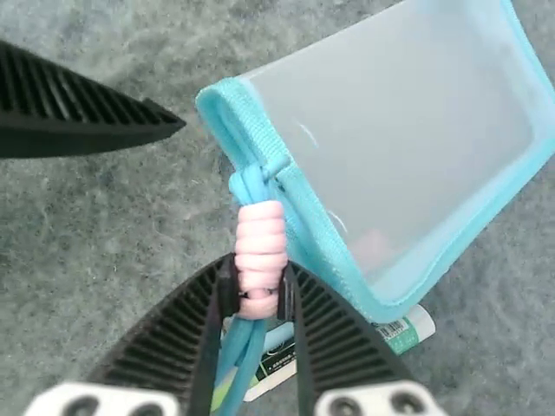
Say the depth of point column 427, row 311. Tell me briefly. About 23.9 centimeters.
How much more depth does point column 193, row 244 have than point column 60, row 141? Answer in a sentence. Depth difference is 11.7 centimeters.
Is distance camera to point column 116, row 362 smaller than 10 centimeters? yes
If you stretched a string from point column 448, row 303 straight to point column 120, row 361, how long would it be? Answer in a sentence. I get 21.0 centimeters.
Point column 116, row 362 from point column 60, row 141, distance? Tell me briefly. About 5.5 centimeters apart.
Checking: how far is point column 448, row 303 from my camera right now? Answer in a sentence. The depth is 24.1 centimeters.
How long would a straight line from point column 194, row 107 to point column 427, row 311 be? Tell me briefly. approx 18.3 centimeters
